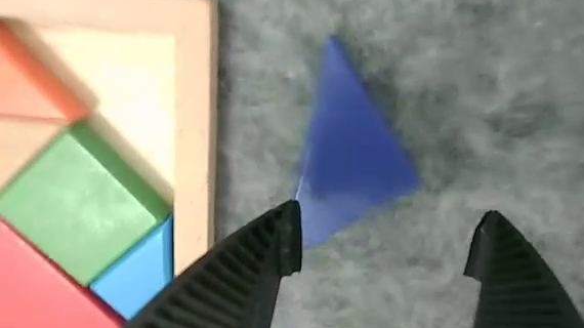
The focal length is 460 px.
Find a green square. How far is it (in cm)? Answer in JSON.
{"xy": [78, 202], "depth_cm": 13.8}
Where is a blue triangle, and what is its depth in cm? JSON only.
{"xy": [141, 272], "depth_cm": 14.4}
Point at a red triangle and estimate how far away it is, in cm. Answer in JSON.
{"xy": [48, 312], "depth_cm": 14.8}
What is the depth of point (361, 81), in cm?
13.5
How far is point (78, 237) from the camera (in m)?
0.14
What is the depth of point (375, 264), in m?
0.15
